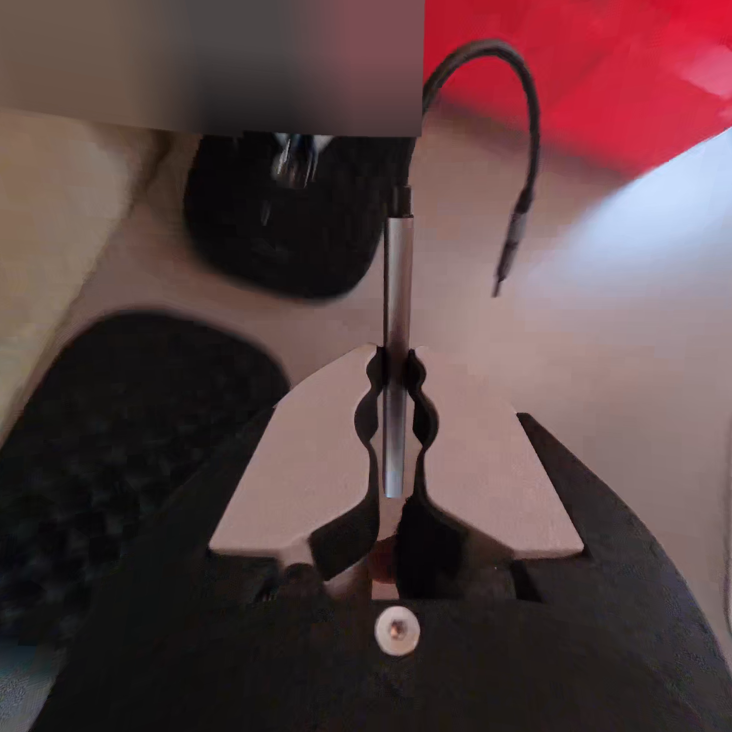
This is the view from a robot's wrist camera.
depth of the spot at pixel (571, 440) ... 0.292m
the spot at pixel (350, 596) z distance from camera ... 0.233m
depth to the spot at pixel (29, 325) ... 0.230m
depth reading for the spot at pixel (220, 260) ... 0.244m
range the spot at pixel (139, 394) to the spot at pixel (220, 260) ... 0.092m
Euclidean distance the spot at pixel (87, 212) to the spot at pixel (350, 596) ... 0.284m
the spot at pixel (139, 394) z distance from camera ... 0.215m
